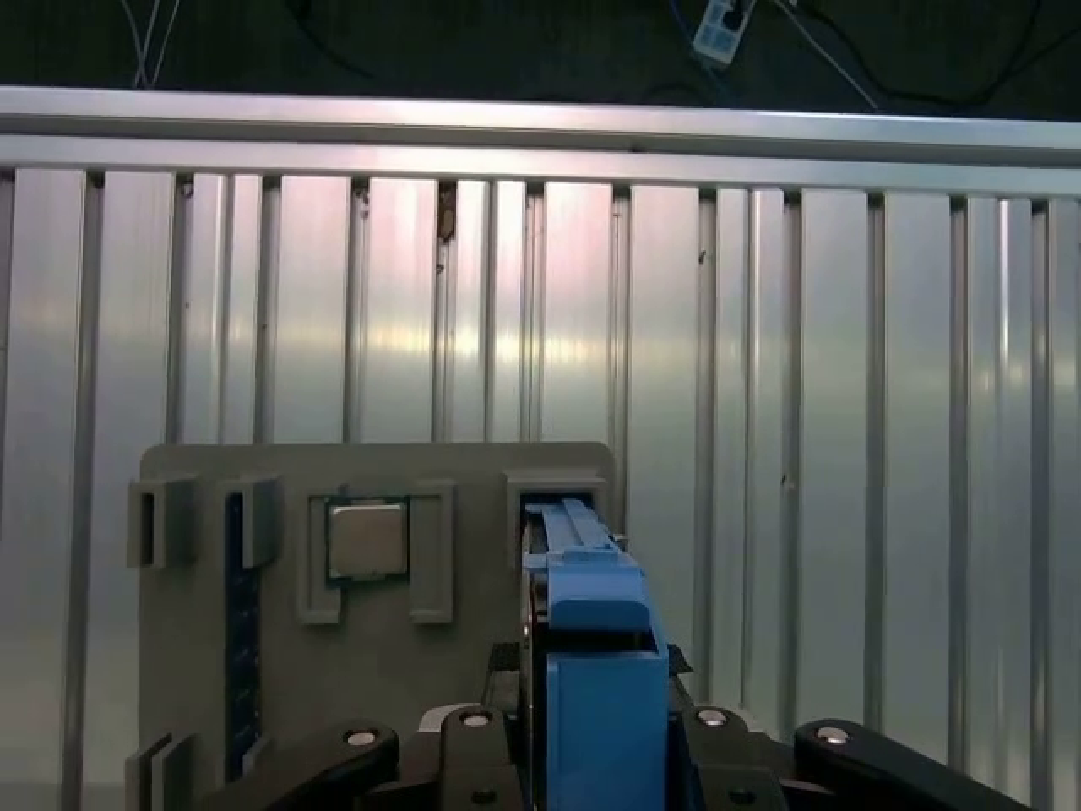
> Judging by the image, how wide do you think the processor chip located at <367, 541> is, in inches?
Approximately 1.3 in
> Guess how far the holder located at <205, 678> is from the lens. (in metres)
Approximately 0.287 m
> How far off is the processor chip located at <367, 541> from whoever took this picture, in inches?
Approximately 11.1 in
